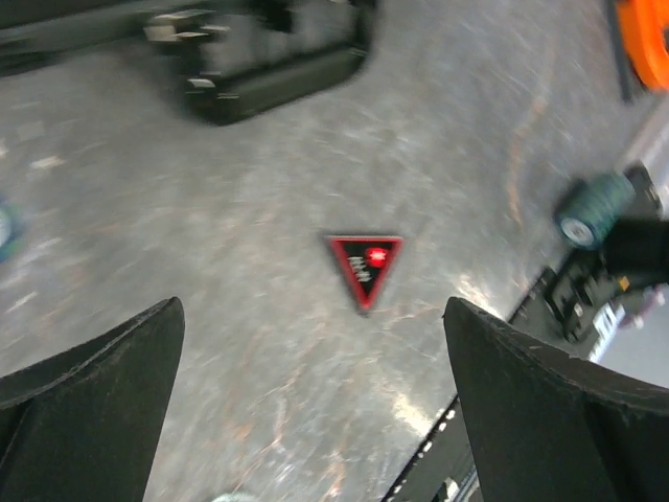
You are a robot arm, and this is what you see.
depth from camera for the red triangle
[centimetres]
32.7
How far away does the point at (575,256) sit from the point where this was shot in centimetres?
44.8
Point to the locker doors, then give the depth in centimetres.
can't see any locker doors
